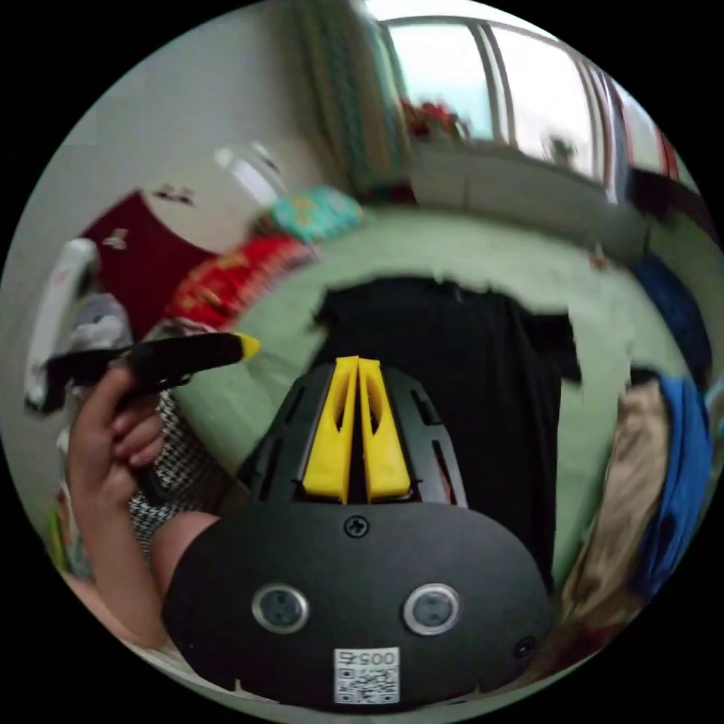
farther object (the surface at [448, 272] | the surface at [369, 215]):
the surface at [369, 215]
camera-to-surface at [455, 436] distance:
33.3 cm
the surface at [511, 262] distance from lens:
65.5 cm
